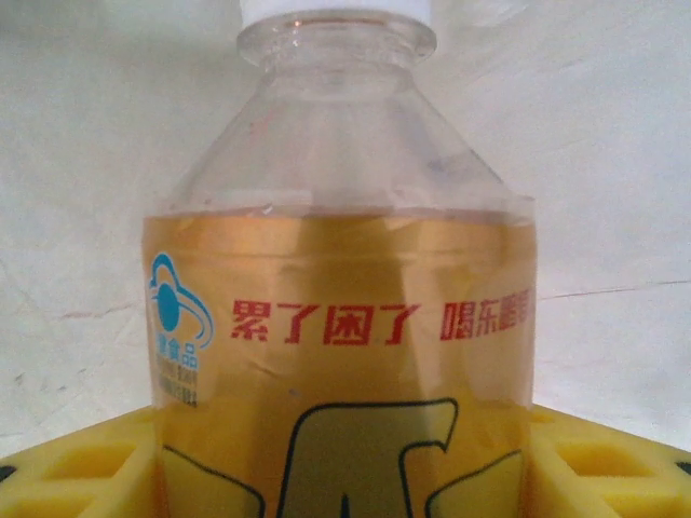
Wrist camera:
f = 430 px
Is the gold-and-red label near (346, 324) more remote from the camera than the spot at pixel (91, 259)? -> no
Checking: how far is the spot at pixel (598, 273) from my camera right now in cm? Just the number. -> 15.5
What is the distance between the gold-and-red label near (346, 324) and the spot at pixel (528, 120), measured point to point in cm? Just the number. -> 12.6
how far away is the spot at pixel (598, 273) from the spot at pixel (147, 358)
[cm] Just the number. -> 17.3
